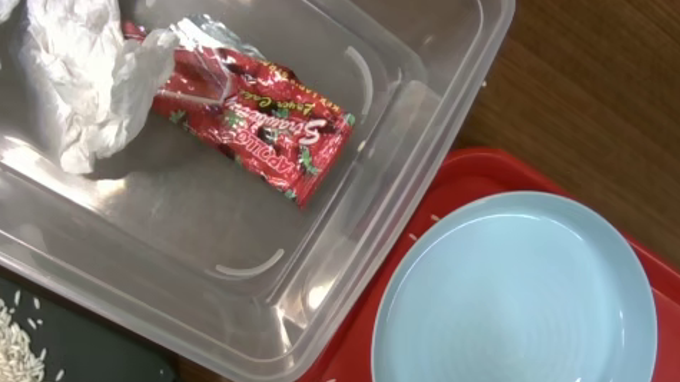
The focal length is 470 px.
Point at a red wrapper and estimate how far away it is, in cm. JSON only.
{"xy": [234, 98], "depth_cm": 23.3}
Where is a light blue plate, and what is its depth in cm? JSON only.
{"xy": [517, 318], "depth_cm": 29.3}
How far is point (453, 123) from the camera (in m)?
0.170
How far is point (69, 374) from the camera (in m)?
0.248
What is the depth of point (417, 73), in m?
0.264
